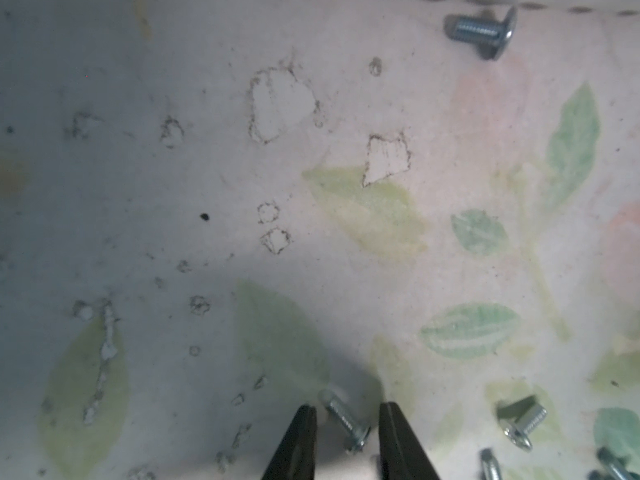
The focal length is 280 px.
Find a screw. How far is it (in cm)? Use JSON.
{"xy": [356, 427], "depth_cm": 9.9}
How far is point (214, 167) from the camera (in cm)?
8.2
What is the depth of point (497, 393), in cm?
10.3
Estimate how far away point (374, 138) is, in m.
0.086
